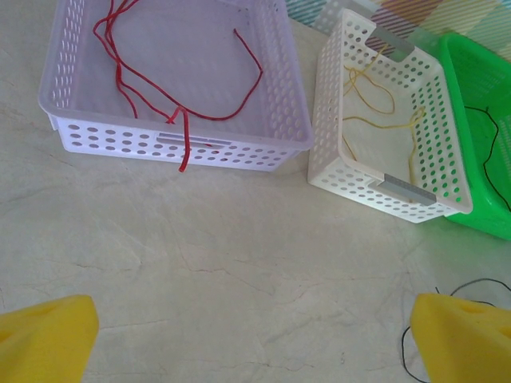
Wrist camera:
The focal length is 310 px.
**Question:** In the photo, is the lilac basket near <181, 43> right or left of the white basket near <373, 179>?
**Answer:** left

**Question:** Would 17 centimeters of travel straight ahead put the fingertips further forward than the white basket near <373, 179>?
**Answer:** no

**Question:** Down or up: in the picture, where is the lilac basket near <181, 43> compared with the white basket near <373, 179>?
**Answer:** up

